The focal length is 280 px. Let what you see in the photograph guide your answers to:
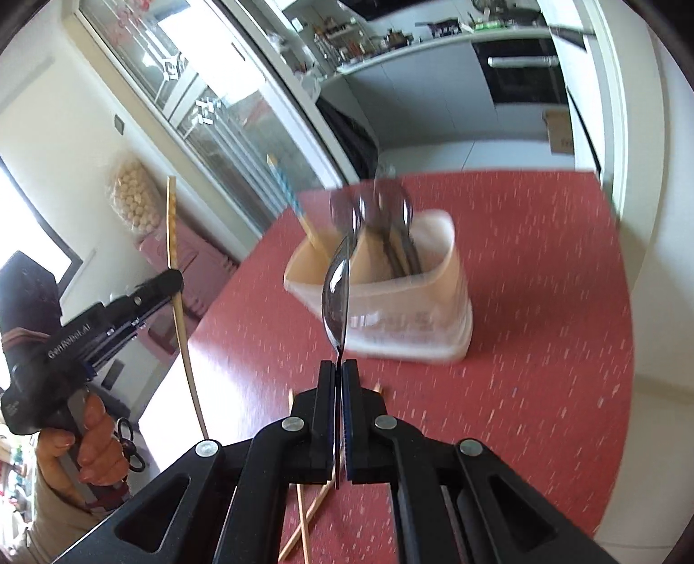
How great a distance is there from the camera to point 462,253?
0.341m

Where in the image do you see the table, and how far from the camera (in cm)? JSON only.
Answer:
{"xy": [350, 534], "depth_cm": 17.5}

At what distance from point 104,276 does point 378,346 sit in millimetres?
1637

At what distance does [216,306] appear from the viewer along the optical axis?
0.569 metres

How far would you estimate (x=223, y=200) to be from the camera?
1.122m

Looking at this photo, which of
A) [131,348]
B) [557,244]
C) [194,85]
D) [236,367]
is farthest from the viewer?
[131,348]

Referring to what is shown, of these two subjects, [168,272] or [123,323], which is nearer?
[123,323]

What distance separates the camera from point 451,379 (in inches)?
9.60

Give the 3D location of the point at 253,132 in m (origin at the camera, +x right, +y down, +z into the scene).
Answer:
(-0.265, -0.440, 0.692)

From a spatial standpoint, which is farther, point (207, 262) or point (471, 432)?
point (207, 262)

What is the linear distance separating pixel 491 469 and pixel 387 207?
0.647 ft

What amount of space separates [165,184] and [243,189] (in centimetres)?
52.9

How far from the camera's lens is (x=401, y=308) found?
0.209 metres

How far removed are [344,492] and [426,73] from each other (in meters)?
1.966

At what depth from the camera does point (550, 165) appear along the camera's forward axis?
43.77 inches

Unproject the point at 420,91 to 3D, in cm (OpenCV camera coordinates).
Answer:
(49.6, -125.9, 147.7)

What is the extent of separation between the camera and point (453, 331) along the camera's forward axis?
8.97 inches

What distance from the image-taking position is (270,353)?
1.274 feet
